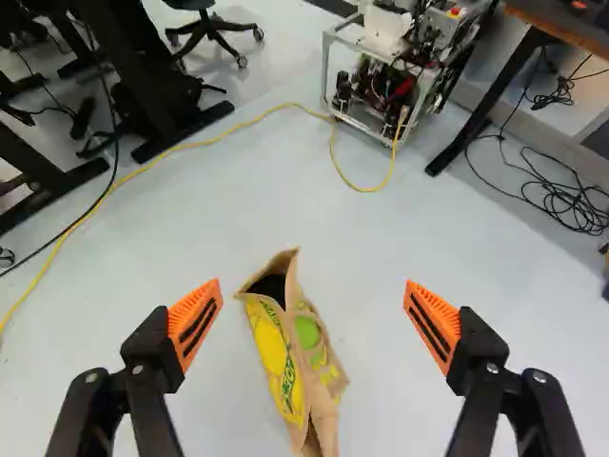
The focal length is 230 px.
In the comparison between the yellow-and-brown paper bag at 297,381 and point 267,120, the closer to the camera is the yellow-and-brown paper bag at 297,381.
Between the pale blue-grey floor at 209,219 and point 325,162, the one closer to the camera is the pale blue-grey floor at 209,219.
As the crow flies, the pale blue-grey floor at 209,219 to the yellow-and-brown paper bag at 297,381 is 735 mm.
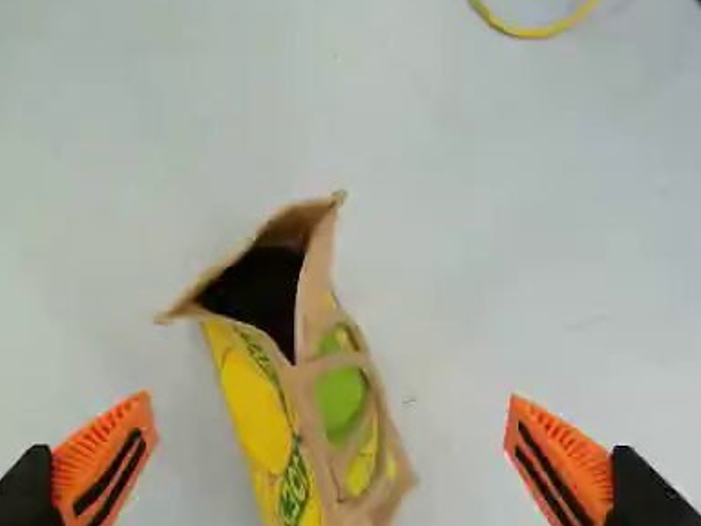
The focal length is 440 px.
In the comparison between the bag at 324,490 and point 376,256, the closer to the camera is the bag at 324,490.
Between point 121,459 and point 52,68, the one closer to the camera is point 121,459.
As the crow flies, the bag at 324,490 to point 52,68 is 791 mm.
